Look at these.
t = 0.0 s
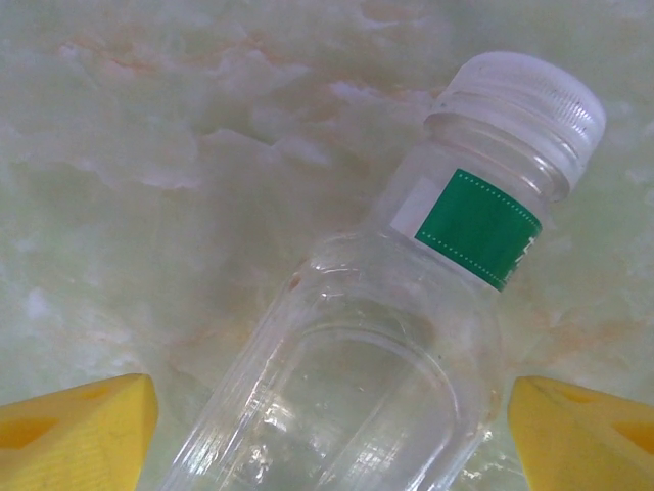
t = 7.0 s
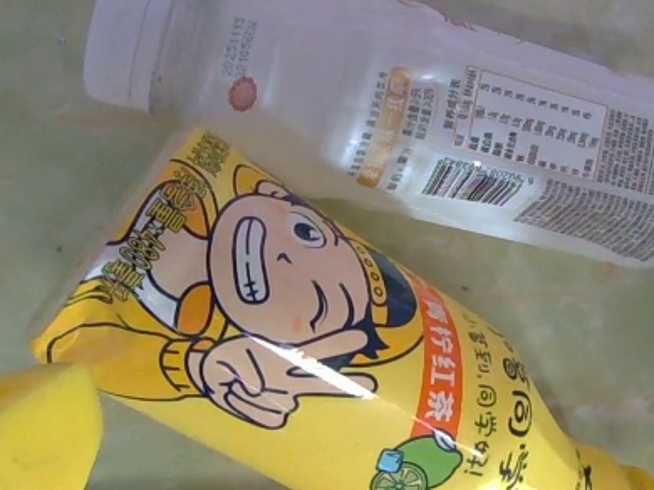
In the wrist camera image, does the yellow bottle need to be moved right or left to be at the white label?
right
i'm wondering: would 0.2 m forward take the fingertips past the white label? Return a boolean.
true
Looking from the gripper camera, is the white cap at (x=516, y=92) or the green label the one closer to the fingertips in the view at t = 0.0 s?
green label
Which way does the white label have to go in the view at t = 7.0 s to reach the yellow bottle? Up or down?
down
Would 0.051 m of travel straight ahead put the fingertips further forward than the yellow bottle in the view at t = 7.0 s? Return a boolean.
true
